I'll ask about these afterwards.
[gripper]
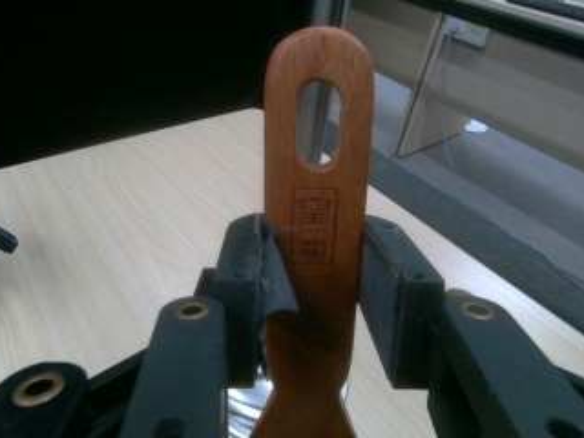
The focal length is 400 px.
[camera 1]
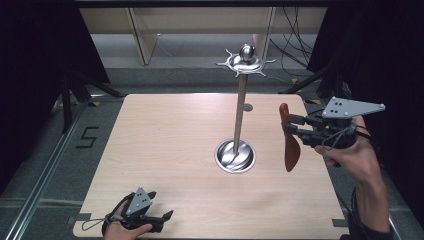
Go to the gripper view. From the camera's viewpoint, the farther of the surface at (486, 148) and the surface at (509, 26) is the surface at (486, 148).
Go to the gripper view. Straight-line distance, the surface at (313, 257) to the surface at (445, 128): two hundred fifty centimetres.
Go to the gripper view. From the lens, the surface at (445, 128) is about two hundred thirty-seven centimetres away.
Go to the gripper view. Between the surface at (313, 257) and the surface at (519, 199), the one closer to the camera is the surface at (313, 257).
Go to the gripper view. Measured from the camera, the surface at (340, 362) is ten centimetres away.
